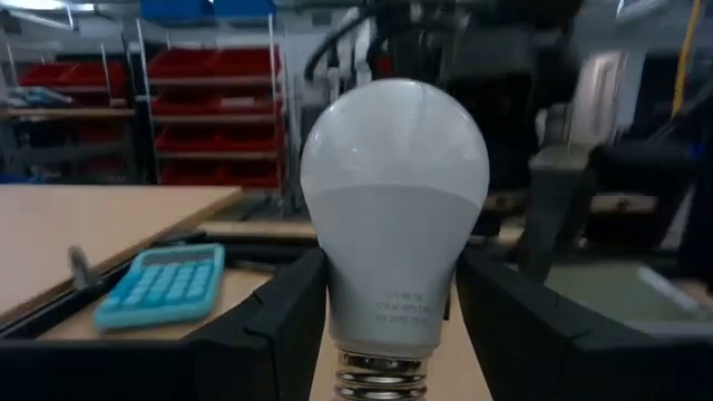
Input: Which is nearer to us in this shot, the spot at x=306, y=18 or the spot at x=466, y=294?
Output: spot at x=466, y=294
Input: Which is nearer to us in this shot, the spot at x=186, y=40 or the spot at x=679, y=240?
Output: spot at x=679, y=240
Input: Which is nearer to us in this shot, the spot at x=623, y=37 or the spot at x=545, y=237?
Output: spot at x=545, y=237
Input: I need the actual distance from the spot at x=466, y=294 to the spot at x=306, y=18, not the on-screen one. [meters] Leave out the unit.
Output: 3.14
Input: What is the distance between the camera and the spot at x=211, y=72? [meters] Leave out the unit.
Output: 2.84
